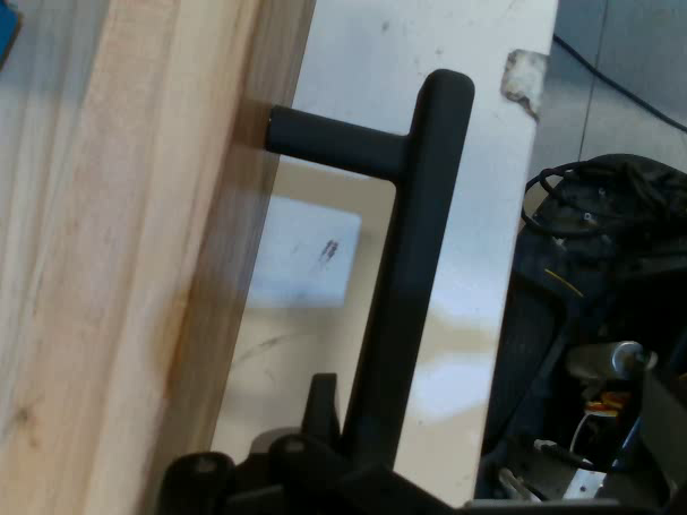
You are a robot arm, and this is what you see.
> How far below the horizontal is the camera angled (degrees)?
approximately 85°
